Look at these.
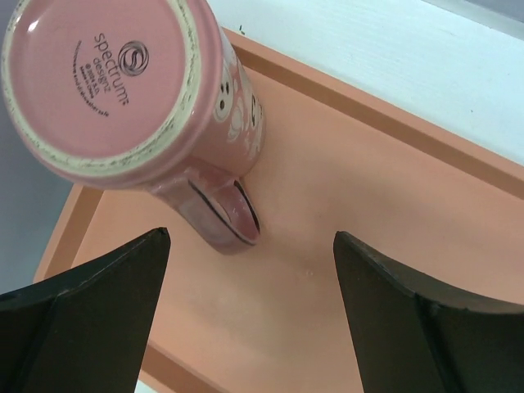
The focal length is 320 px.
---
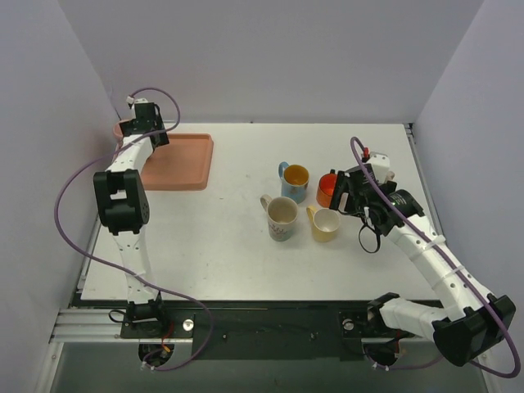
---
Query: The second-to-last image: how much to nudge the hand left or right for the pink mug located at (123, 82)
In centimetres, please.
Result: left 4.2
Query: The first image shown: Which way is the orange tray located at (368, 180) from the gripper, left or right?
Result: right
